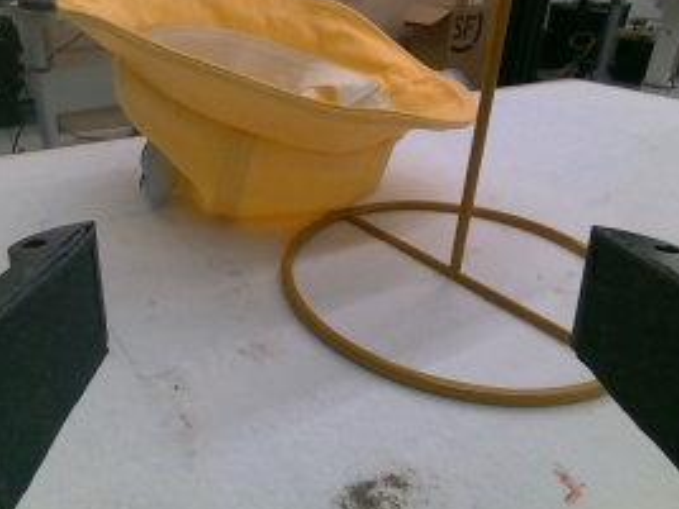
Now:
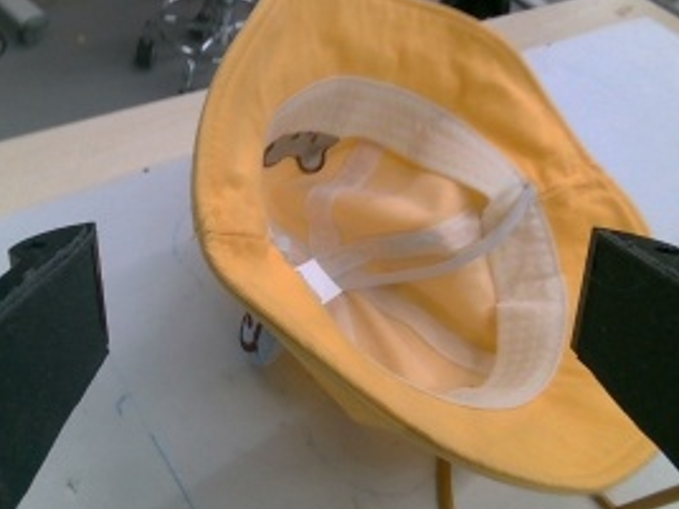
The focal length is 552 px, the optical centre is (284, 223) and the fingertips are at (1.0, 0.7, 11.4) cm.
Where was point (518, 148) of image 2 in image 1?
[367, 68]
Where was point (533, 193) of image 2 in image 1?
[375, 86]
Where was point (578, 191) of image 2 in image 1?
[415, 83]
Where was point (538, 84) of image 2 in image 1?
[377, 31]
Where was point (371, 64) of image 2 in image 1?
[245, 24]
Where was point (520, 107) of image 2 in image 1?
[364, 43]
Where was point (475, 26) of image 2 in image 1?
[322, 1]
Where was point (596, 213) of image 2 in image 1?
[428, 93]
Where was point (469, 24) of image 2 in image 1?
[321, 0]
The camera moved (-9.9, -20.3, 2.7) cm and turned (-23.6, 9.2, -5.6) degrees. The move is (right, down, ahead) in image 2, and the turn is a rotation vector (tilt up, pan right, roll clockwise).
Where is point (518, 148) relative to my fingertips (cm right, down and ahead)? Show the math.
In image 1: (367, 68)
Lens distortion: small
Without the rotation = (367, 68) rotated by (23.6, -9.2, 5.6) degrees = (316, -216)
Parallax in y = -216 - 148 = -364 px
Pixels from centre = -216 - 223 = -439 px
Depth = (focal length × move down - pixels from centre × move ahead) / parallax = (552 × (-20.3) - (-439) × 2.7) / (-364) = (-11205.6 - (-1185.3)) / (-364) = -10020.3 / (-364) = 27.5 cm
Right of the camera = (x - centre x) × depth / focal length = (518 - 284) × 27.5 / 552 = 11.7 cm
Down from the camera = (y - centre y) × depth / focal length = (148 - 223) × 27.5 / 552 = -3.7 cm
Offset = (right, down, depth) - fingertips = (11.7, -3.7, 27.5) - (1.0, 0.7, 11.4) = (10.7, -4.4, 16.1) cm
Between the fingers? no
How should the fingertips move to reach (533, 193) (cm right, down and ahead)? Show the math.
In image 1: (375, 86)
Lens distortion: small
Without the rotation = (375, 86) rotated by (23.6, -9.2, 5.6) degrees = (322, -188)
Parallax in y = -188 - 193 = -381 px
Pixels from centre = -188 - 223 = -411 px
Depth = (focal length × move down - pixels from centre × move ahead) / parallax = (552 × (-20.3) - (-411) × 2.7) / (-381) = (-11205.6 - (-1109.7)) / (-381) = -10095.9 / (-381) = 26.5 cm
Right of the camera = (x - centre x) × depth / focal length = (533 - 284) × 26.5 / 552 = 12.0 cm
Down from the camera = (y - centre y) × depth / focal length = (193 - 223) × 26.5 / 552 = -1.4 cm
Offset = (right, down, depth) - fingertips = (12.0, -1.4, 26.5) - (1.0, 0.7, 11.4) = (11.0, -2.1, 15.1) cm
Between the fingers? no
